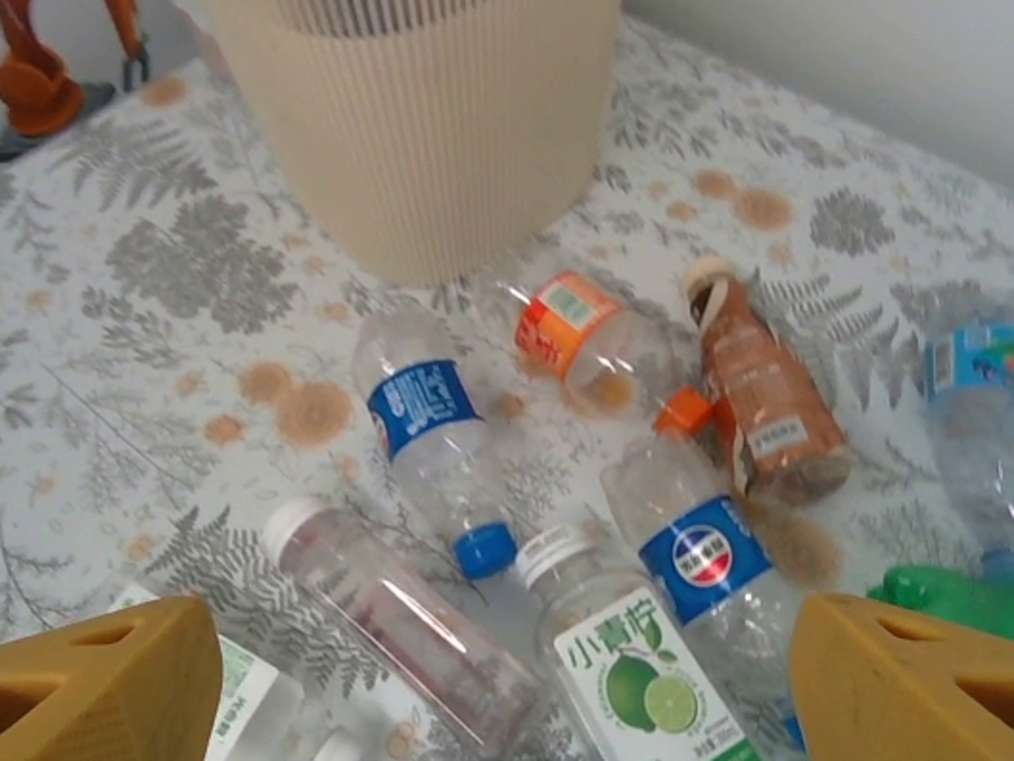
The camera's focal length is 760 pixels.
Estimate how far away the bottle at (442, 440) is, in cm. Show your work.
Real size ≈ 5.3 cm
Endpoints: (389, 462), (483, 424)
Size in the image = √((483 − 389)² + (462 − 424)²) = 101 px
Distance = focal length × real size ÷ size in the image = 760 × 5.3 ÷ 101 = 39.9 cm
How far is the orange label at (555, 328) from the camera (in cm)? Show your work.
Real size ≈ 5.3 cm
Endpoints: (534, 355), (591, 284)
Size in the image = √((591 − 534)² + (355 − 284)²) = 91 px
Distance = focal length × real size ÷ size in the image = 760 × 5.3 ÷ 91 = 44.3 cm
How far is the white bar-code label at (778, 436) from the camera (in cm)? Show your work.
Real size ≈ 2.8 cm
Endpoints: (750, 448), (803, 426)
Size in the image = √((803 − 750)² + (448 − 426)²) = 57 px
Distance = focal length × real size ÷ size in the image = 760 × 2.8 ÷ 57 = 37.3 cm
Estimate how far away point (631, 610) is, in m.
0.349
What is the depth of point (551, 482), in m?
0.432
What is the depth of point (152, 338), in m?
0.504
